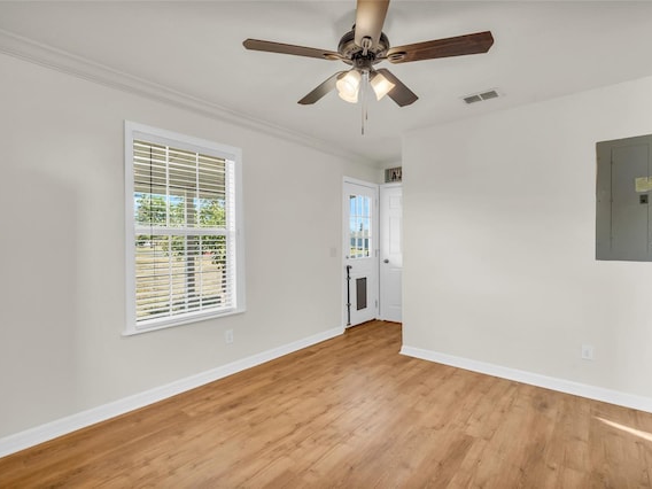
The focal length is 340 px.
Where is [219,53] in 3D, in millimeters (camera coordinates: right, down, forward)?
(-701, -1261, 2230)

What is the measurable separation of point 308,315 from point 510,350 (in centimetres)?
218

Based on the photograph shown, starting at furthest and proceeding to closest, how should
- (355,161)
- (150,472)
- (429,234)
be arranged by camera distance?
(355,161)
(429,234)
(150,472)

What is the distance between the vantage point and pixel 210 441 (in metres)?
2.21

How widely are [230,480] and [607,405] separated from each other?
285cm

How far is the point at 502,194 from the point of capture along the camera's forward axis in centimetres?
322

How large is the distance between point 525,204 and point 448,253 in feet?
2.75

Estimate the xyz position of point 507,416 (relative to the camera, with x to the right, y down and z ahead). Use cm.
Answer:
(134, 127, 250)

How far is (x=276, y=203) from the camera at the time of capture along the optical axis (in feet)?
12.3

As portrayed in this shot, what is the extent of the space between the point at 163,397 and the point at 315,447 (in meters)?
1.43

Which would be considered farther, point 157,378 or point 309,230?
point 309,230

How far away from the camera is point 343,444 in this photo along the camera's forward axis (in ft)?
7.09

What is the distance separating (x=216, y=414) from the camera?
8.33ft

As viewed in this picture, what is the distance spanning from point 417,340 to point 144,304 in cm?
275

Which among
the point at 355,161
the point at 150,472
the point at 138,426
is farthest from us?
the point at 355,161

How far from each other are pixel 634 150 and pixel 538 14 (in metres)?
1.55

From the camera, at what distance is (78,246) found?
236 cm

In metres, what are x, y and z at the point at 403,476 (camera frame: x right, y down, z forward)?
(0.43, 1.29, 1.87)

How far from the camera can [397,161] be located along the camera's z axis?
5.18 metres

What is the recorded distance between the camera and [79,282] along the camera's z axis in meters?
2.36

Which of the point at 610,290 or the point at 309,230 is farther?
the point at 309,230

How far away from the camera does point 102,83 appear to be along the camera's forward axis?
2451mm
